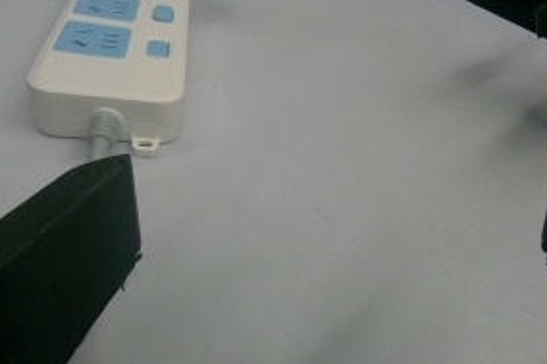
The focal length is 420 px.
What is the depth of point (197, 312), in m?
0.15
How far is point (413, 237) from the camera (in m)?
0.21
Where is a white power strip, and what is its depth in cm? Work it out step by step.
Position in the image: (108, 72)
Edges: (45, 44), (183, 69)
Span in pixels = √((183 − 45)² + (69 − 44)²) = 140 px
Actual span ≈ 6.9 cm
Depth = focal length × actual span ÷ span in pixels = 420 × 6.9 ÷ 140 = 20.7 cm
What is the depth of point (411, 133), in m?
0.29
